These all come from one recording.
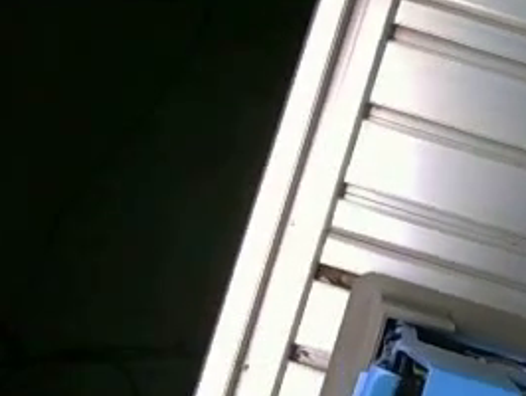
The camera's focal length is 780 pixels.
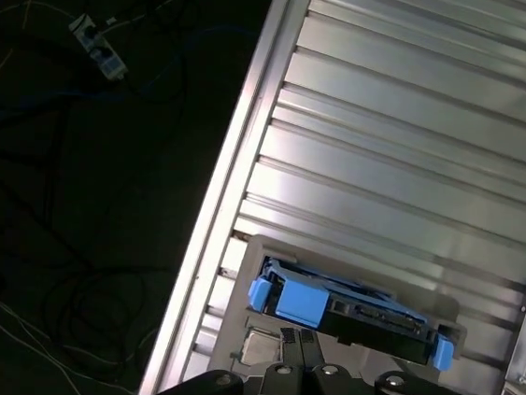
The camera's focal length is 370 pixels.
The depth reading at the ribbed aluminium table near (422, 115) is 0.37 metres.
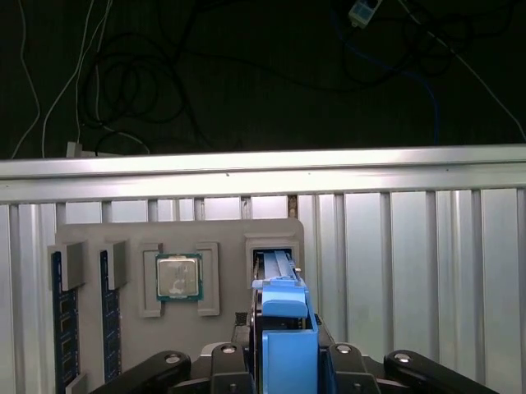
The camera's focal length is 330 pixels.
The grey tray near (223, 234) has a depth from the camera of 0.27 metres.
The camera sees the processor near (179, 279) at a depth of 0.26 metres.
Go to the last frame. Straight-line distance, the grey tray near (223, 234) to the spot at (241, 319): 0.13 metres.
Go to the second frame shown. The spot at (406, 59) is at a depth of 0.38 metres.
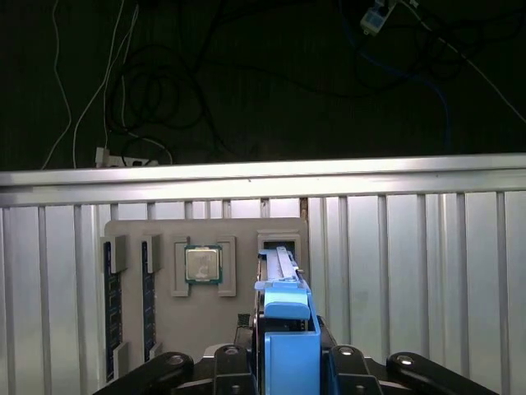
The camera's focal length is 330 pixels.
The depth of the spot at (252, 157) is 1.17 metres.
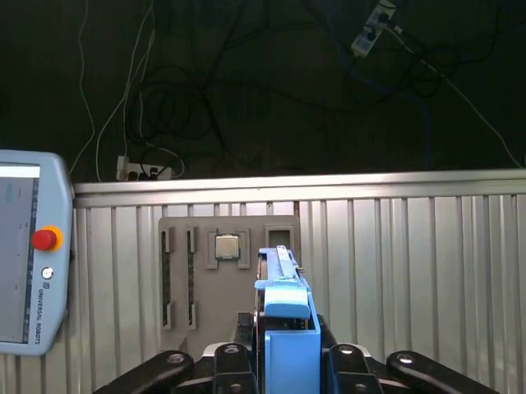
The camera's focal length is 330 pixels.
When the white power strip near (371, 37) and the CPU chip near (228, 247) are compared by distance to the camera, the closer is the CPU chip.
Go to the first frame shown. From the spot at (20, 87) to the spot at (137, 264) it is 0.33 metres.
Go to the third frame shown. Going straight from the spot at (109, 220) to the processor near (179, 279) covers 0.08 metres.
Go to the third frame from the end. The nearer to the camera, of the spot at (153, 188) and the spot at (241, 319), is the spot at (241, 319).
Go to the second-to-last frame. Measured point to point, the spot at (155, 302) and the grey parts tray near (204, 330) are 0.06 metres apart.
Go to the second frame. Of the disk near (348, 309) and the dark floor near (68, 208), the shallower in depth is the disk.
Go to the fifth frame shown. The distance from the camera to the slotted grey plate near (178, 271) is 0.48 metres.
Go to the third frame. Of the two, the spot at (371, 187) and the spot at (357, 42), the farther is the spot at (357, 42).
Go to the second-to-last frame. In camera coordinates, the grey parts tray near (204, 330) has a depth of 0.33 metres.
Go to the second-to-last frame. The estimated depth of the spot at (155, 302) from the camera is 0.33 metres.
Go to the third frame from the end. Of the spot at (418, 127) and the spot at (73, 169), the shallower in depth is the spot at (73, 169).
